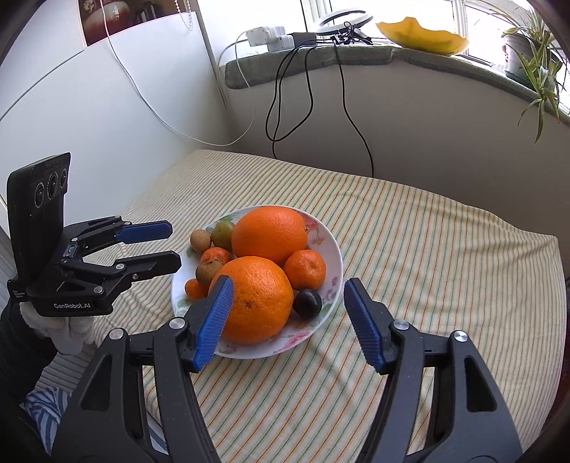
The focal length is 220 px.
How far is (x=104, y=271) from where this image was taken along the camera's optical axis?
0.111m

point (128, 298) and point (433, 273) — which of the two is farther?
point (128, 298)

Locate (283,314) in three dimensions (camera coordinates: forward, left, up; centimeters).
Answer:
(15.1, 0.2, -6.5)

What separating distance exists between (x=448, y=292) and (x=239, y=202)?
307mm

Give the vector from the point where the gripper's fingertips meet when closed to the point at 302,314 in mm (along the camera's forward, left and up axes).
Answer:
(37, -12, -36)

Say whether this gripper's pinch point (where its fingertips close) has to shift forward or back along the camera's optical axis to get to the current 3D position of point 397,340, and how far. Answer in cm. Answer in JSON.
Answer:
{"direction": "back", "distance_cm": 6.6}

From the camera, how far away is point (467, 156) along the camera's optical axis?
0.295 metres

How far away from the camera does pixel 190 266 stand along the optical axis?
0.231 m

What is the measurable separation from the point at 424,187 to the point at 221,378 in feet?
1.603

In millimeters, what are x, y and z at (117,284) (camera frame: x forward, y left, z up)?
(112, 115, -40)

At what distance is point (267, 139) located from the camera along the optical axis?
0.546 metres

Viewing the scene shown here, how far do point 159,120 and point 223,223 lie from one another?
38.7cm

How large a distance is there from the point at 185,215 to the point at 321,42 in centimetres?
48.8

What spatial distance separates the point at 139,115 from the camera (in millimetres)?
369

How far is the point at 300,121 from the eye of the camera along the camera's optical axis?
45.0 cm

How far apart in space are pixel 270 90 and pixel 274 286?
1.508 ft

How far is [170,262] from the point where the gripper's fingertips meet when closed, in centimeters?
9.2

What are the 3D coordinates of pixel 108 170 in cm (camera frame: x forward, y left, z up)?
(35.2, 39.0, 12.0)

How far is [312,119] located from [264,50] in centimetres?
26.1

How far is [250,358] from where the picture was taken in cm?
14.6

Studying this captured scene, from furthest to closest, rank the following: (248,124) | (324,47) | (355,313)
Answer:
(248,124)
(324,47)
(355,313)

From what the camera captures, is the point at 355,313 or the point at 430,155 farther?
the point at 430,155

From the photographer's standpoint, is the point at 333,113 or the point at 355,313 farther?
the point at 333,113

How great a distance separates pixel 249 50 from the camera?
45.6 centimetres

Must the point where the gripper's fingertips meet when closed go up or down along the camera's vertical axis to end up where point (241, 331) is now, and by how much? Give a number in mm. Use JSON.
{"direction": "down", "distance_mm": 39}

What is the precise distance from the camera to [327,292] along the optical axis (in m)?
0.182

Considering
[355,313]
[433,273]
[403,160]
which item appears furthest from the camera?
[403,160]
